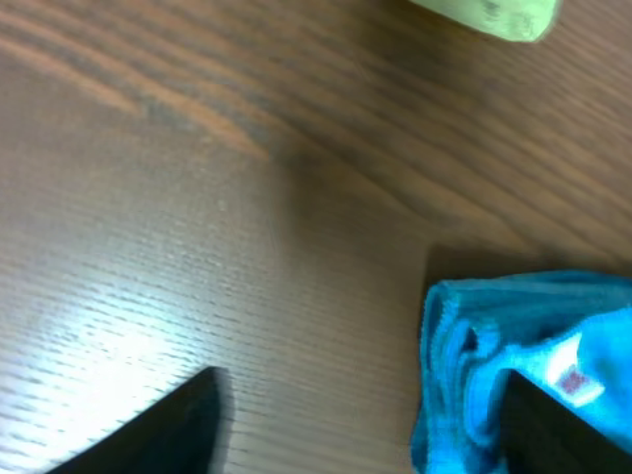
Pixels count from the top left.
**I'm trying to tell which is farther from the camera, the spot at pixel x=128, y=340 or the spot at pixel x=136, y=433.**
spot at pixel x=128, y=340

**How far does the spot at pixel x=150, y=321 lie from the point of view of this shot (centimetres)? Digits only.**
20.5

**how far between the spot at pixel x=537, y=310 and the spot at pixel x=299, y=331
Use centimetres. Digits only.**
11.7

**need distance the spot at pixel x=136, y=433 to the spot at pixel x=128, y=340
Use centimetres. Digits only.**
15.0

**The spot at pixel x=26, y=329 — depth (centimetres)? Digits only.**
19.8

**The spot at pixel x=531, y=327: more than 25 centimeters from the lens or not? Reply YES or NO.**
NO

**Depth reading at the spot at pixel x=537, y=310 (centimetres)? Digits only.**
19.6

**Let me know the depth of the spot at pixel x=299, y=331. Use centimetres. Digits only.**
21.6

